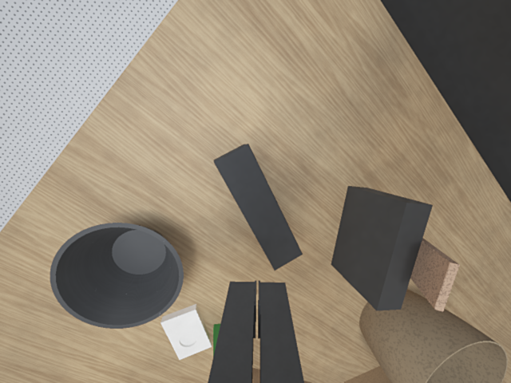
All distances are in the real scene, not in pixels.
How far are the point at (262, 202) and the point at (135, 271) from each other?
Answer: 6.9 inches
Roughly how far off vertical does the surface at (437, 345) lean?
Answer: 1 deg
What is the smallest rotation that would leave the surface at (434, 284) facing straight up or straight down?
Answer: 61 deg
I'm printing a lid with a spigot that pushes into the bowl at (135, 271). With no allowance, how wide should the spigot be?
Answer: 4.1 inches
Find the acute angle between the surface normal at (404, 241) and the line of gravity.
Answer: 0 deg
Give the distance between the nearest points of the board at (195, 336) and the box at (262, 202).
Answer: 4.5 inches
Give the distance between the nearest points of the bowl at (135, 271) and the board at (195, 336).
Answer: 2.2 inches
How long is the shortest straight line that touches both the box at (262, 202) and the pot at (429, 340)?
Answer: 6.9 inches
